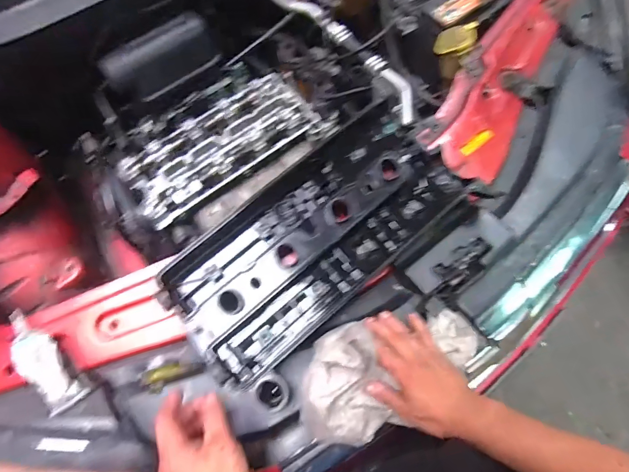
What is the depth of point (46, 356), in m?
0.46
